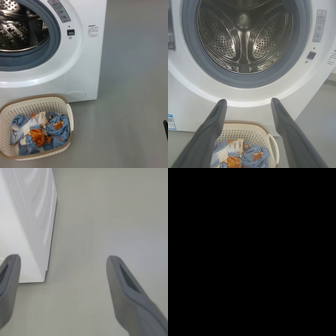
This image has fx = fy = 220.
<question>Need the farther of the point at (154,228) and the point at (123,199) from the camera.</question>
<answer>point at (123,199)</answer>
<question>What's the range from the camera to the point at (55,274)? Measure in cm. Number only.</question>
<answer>57.4</answer>
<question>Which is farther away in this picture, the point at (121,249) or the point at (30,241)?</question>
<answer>point at (121,249)</answer>
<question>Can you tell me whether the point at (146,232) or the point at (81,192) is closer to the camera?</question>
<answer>point at (146,232)</answer>
